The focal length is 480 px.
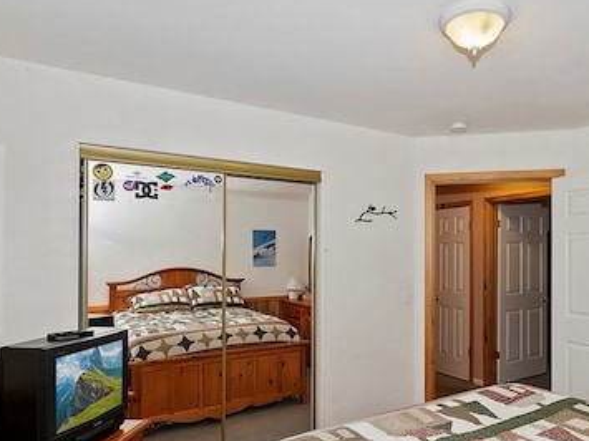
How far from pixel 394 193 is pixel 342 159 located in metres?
0.51

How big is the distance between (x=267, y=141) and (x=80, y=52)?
1142 millimetres

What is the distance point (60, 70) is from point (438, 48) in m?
1.93

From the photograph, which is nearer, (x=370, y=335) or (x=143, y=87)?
(x=143, y=87)

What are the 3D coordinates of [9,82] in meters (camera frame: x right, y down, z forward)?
(-1.35, -0.66, 2.66)

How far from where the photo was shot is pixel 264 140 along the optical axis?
3.25 meters

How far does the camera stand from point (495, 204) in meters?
4.89

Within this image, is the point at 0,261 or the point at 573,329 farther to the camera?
the point at 573,329

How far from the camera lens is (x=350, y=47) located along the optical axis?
2.23 meters

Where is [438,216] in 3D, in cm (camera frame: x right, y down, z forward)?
(174, -5, 551)

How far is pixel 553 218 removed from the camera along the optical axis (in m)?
3.30

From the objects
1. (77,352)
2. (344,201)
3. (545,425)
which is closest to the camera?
(545,425)

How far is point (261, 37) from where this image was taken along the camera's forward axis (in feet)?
7.25

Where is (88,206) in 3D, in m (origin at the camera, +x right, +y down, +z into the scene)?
(-1.06, -0.06, 2.78)

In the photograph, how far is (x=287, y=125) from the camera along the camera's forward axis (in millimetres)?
3329

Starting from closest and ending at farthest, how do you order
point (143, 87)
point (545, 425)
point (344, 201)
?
point (545, 425), point (143, 87), point (344, 201)

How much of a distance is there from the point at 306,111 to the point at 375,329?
5.43 ft

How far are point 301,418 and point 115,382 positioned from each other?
146cm

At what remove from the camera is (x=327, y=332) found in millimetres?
3365

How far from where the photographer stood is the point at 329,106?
10.3ft

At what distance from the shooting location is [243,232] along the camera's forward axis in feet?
10.5

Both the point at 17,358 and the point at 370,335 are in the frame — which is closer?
the point at 17,358

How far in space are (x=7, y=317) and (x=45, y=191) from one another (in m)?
0.64
